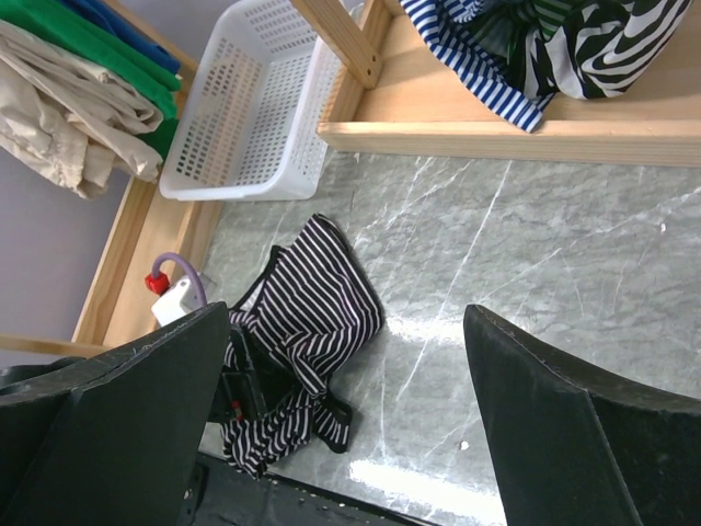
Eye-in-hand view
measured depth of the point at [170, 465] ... 11 centimetres
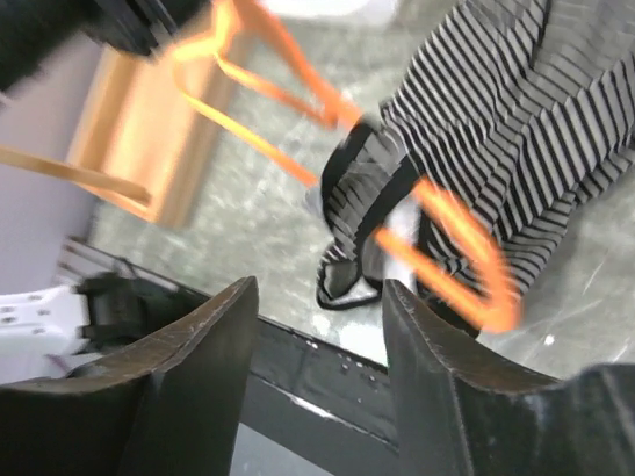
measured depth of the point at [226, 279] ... 59 centimetres
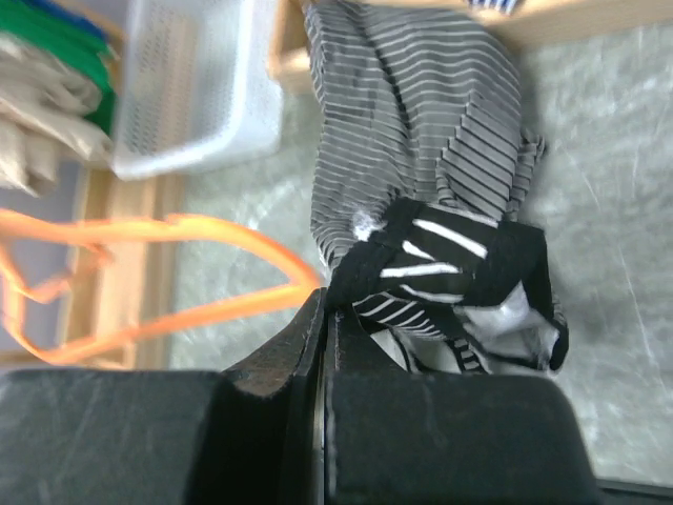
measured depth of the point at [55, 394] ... 3 centimetres
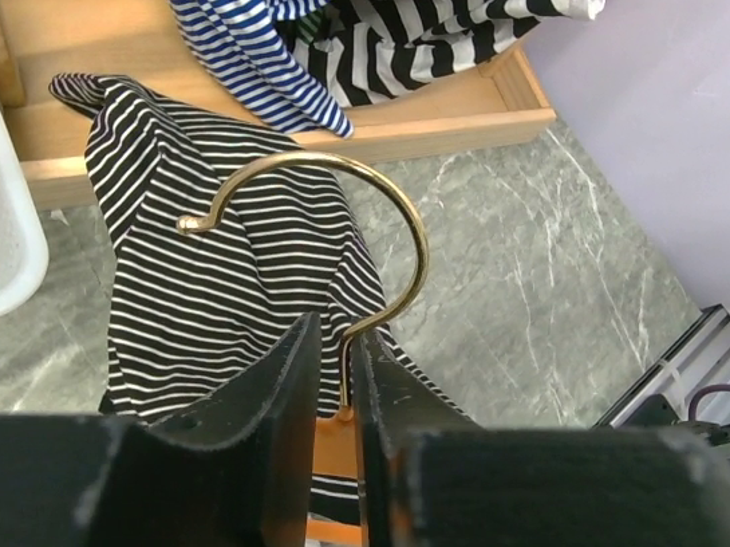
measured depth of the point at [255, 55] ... 41 centimetres
